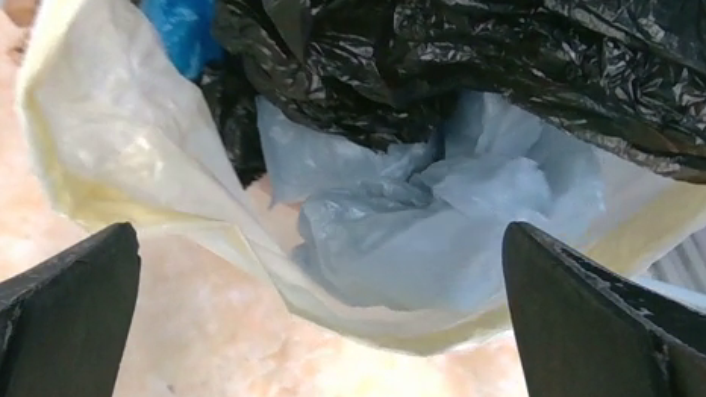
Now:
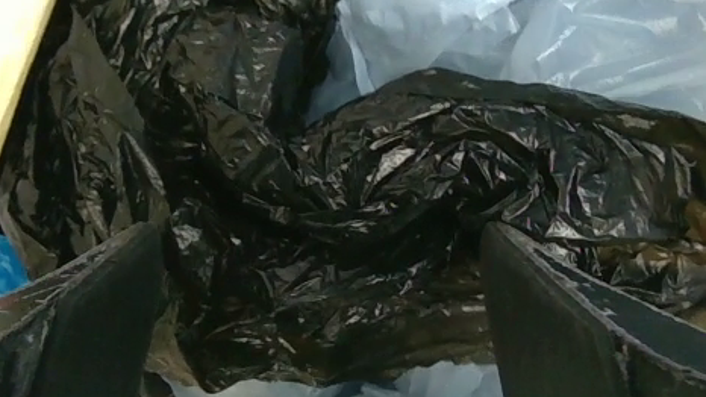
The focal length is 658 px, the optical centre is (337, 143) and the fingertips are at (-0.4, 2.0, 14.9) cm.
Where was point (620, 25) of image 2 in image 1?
out of view
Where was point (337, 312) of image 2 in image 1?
[420, 45]
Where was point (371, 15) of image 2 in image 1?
out of view
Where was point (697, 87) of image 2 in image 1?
out of view
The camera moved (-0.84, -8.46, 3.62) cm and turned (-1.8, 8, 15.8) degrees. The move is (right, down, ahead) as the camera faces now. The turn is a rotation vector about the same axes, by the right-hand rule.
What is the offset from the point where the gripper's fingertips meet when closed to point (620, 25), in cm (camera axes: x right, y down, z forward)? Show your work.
Same point in image 1: out of view, so can't triangulate
Depth by eye ~ 16.7 cm
Right of the camera = (x - centre x) * depth / focal length = (620 - 337) * 16.7 / 658 = 7.2 cm
Down from the camera = (y - centre y) * depth / focal length = (25 - 143) * 16.7 / 658 = -3.0 cm
Offset = (right, down, depth) - fingertips = (7.2, -3.0, 16.7) - (-0.4, 2.0, 14.9) = (7.6, -5.0, 1.8) cm
Between the fingers? no
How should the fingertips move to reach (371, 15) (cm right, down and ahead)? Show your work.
Same point in image 1: out of view, so can't triangulate
Depth by eye ~ 18.0 cm
Right of the camera = (x - centre x) * depth / focal length = (371 - 337) * 18.0 / 658 = 0.9 cm
Down from the camera = (y - centre y) * depth / focal length = (15 - 143) * 18.0 / 658 = -3.5 cm
Offset = (right, down, depth) - fingertips = (0.9, -3.5, 18.0) - (-0.4, 2.0, 14.9) = (1.3, -5.5, 3.1) cm
Between the fingers? no
